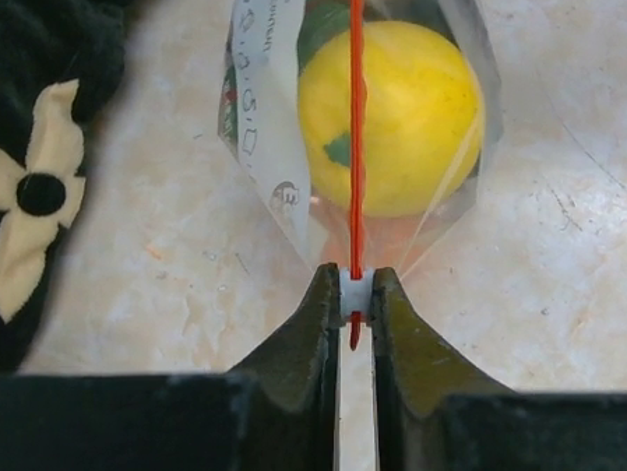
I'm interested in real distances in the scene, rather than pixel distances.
<question>What's the spatial distance between the spot at (2,108) and the spot at (351,288)?</question>
<answer>30.0 centimeters</answer>
<question>Would you say the spot at (465,345) lies more than 64 centimeters from where the camera is? Answer yes or no.</question>
<answer>no</answer>
<question>Between the spot at (48,129) and the spot at (351,288), which is at greater depth?</question>
<answer>the spot at (48,129)</answer>
<question>Which is closest to the camera between the spot at (496,359) and the spot at (217,7)?</question>
<answer>the spot at (496,359)</answer>
<question>Could you work out the distance between the spot at (48,129) and the spot at (465,345)?</question>
<answer>30.6 centimeters</answer>
